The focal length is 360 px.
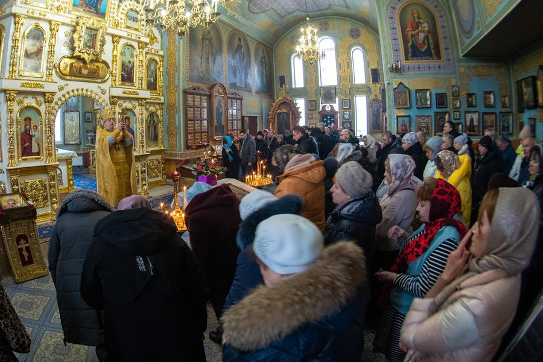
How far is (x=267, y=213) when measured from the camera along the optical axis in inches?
78.9

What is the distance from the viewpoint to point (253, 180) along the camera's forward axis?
7.97 m

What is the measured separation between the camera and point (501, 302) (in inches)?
56.0

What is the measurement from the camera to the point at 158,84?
12.0 meters

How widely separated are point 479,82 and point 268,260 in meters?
12.8

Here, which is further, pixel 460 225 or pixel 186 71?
pixel 186 71

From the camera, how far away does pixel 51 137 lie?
827cm

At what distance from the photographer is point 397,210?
310 centimetres

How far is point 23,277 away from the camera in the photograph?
4734mm

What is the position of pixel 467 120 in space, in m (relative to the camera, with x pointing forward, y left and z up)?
(11.76, -6.49, 1.98)

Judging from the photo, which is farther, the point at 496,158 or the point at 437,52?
the point at 437,52

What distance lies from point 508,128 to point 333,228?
1117 cm

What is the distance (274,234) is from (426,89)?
12.1m

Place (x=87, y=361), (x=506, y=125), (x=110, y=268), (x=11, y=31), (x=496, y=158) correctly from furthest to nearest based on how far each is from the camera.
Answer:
(x=506, y=125)
(x=11, y=31)
(x=496, y=158)
(x=87, y=361)
(x=110, y=268)

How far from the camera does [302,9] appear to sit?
62.3ft

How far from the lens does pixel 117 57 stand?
9516 millimetres

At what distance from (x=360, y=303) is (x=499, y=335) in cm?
69

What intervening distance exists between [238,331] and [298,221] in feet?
1.46

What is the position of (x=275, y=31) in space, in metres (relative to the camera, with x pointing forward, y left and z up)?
(20.05, -0.22, 8.45)

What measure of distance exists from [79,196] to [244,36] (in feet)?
54.1

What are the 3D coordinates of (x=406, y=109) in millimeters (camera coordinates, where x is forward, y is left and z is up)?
(11953, -4553, 2403)

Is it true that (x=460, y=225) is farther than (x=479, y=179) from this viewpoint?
No

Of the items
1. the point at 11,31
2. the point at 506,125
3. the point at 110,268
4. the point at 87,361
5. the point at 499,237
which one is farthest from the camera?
the point at 506,125
